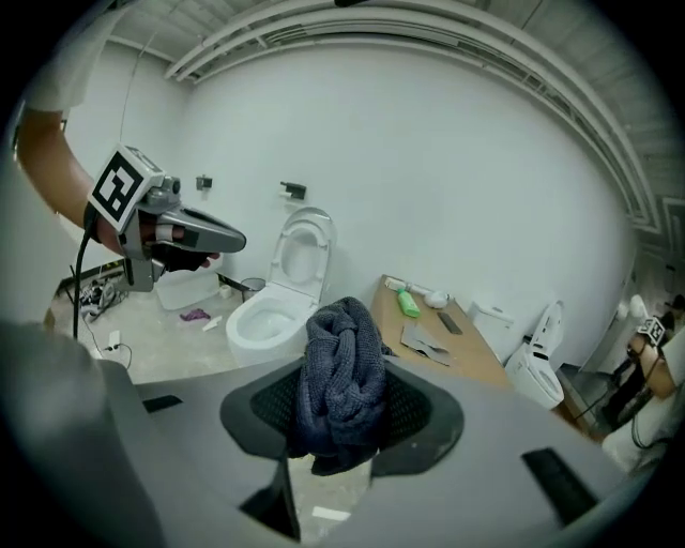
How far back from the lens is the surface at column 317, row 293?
944 mm
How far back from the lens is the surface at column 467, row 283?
971 mm
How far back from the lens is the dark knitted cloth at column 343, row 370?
83 mm
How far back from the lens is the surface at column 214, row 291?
1298 mm
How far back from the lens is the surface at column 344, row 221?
1058 mm
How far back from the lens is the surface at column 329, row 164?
963 mm
